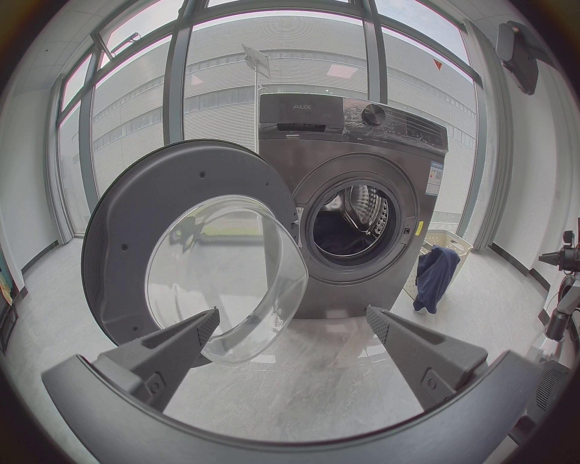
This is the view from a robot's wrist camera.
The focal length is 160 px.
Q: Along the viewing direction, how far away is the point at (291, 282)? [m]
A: 0.327 meters
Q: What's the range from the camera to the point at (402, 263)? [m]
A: 0.515 meters
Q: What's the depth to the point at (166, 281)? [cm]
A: 16.6 centimeters
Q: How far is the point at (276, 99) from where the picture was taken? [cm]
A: 31.2 centimeters
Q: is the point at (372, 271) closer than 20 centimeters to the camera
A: no
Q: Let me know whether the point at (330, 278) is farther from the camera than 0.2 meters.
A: yes
